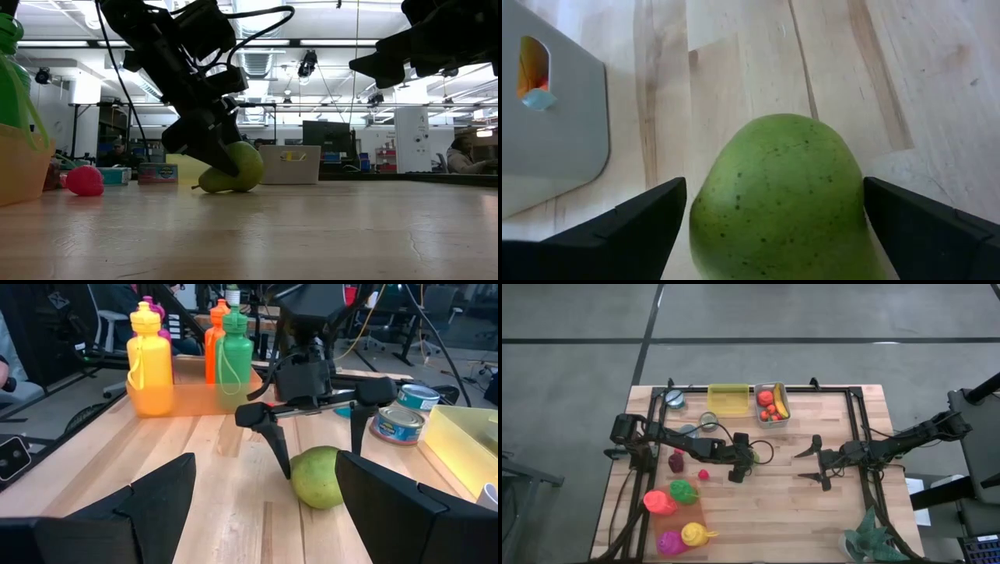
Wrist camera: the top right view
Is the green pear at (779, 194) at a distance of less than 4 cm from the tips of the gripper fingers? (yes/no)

Yes.

